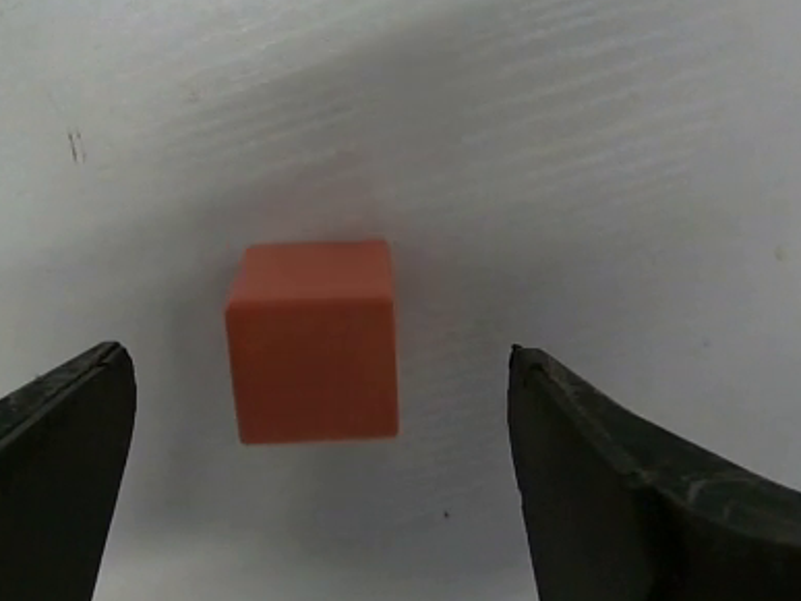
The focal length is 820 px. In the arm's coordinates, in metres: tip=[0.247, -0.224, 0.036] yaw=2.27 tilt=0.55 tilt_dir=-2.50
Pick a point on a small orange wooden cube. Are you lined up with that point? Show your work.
Small orange wooden cube: at (309, 316)
Going straight down, the gripper lands at: (317, 364)
Gap right in the picture: about 0.000 m
Gap up in the picture: about 0.012 m
Picture right, in the arm's axes = (cos(yaw), sin(yaw)) = (cos(2.27), sin(2.27)) = (-0.644, 0.765)
Picture up, in the arm's axes = (-sin(yaw), cos(yaw)) = (-0.765, -0.644)
Move = gap right * picture right + gap up * picture up = 0.000 * (-0.644, 0.765) + 0.012 * (-0.765, -0.644) = (-0.009, -0.008) m
Target = tip + move = (0.247, -0.224) + (-0.009, -0.008) = (0.238, -0.232) m
Distance to move = sqrt((-0.009)^2 + (-0.008)^2) = 0.012 m
Lined up (within 0.02 m)? 0.012 < 0.02, so yes
